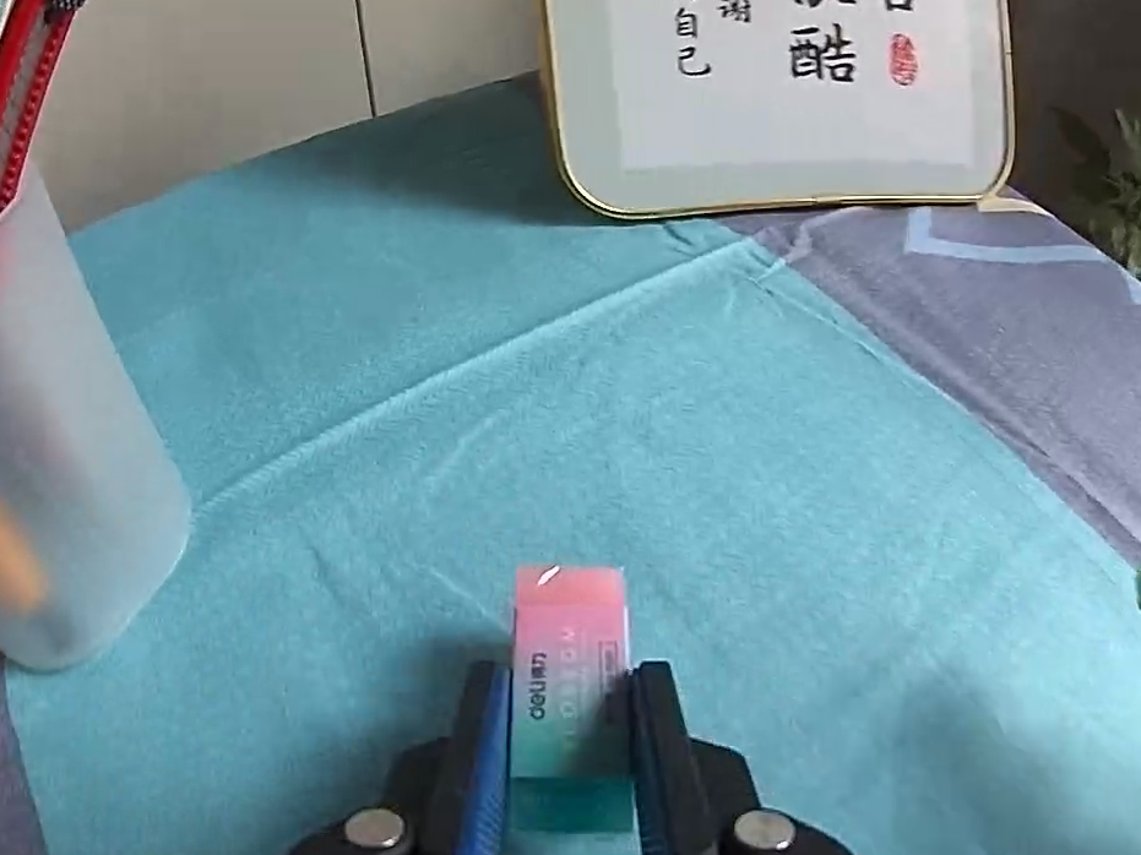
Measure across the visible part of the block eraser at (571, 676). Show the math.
Actual size: about 4.6 cm
Edge pixels: (571, 567), (571, 831)
Size in the image = 831 - 567 = 264 px
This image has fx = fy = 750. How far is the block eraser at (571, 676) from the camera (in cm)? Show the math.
Depth = focal length * actual size / size in the image = 750 * 4.6 / 264 = 13.1 cm
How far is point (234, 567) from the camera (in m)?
0.160
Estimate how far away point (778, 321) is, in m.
0.211
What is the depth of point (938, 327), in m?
0.213
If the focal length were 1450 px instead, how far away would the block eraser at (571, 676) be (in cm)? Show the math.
Depth = focal length * actual size / size in the image = 1450 * 4.6 / 264 = 25.3 cm
